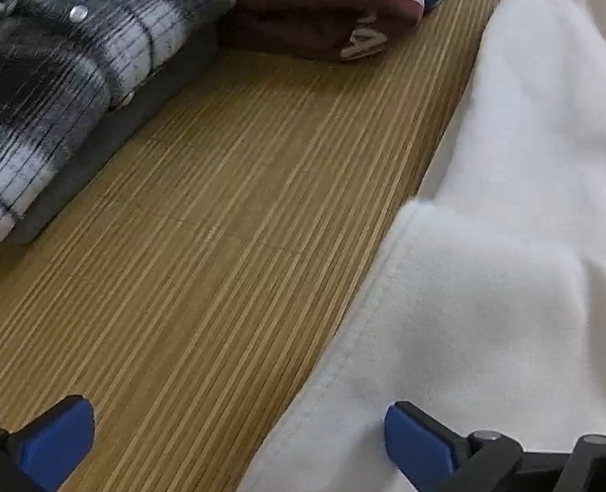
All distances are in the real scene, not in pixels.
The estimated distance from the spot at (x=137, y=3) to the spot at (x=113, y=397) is 26.7 cm.
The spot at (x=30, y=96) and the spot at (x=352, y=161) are 21.3 cm apart.
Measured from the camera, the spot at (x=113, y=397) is 24.0 cm away.
